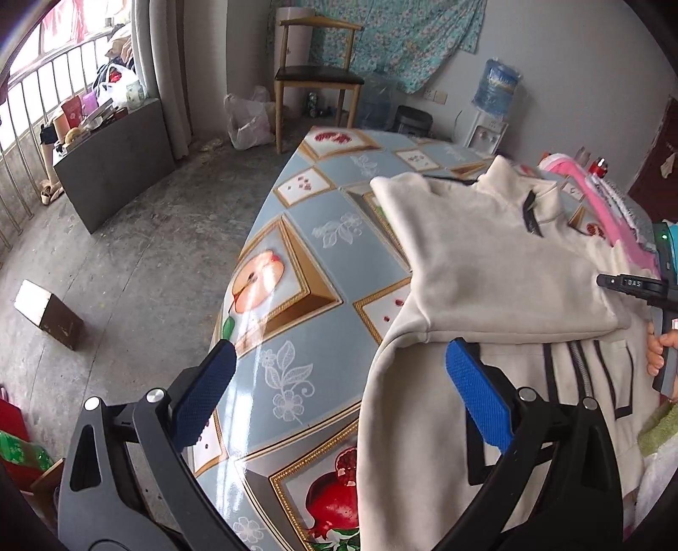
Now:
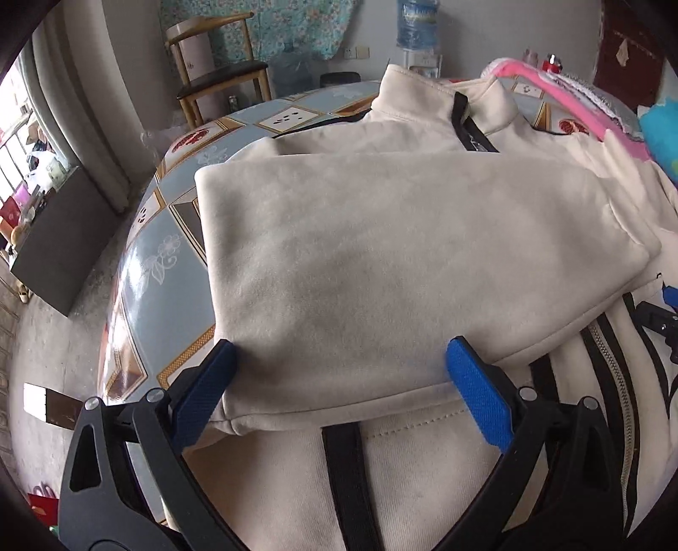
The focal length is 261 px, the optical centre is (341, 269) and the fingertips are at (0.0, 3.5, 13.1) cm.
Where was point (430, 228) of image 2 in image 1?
[508, 269]
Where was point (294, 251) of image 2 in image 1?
[452, 257]
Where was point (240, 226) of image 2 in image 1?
[421, 231]
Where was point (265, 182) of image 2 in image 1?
[429, 210]
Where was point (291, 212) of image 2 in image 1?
[445, 235]
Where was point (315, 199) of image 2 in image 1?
[457, 232]
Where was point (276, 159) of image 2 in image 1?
[433, 197]
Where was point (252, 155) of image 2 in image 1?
[413, 184]
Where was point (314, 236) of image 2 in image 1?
[458, 252]
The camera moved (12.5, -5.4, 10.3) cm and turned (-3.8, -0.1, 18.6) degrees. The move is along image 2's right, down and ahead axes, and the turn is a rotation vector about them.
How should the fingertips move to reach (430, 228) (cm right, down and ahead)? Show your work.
In image 1: (508, 269)
Lens distortion: too large to triangulate
Estimated depth ~ 15.0 cm
Right of the camera ~ 5.4 cm
Down from the camera ~ -2.5 cm
From the fingertips = (right, down, depth) - fingertips = (5.4, -2.5, 15.0) - (0.0, 3.5, 13.1) = (5.4, -6.0, 1.9) cm
Would the fingertips close on that exact spot? no
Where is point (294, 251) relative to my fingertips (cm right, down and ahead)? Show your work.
In image 1: (452, 257)
Lens distortion: too large to triangulate
Estimated depth ~ 13.7 cm
Right of the camera = (x - centre x) * depth / focal length = (294 - 341) * 13.7 / 261 = -2.5 cm
Down from the camera = (y - centre y) * depth / focal length = (251 - 269) * 13.7 / 261 = -0.9 cm
From the fingertips = (right, down, depth) - fingertips = (-2.5, -0.9, 13.7) - (0.0, 3.5, 13.1) = (-2.5, -4.4, 0.6) cm
Would the fingertips close on that exact spot? no
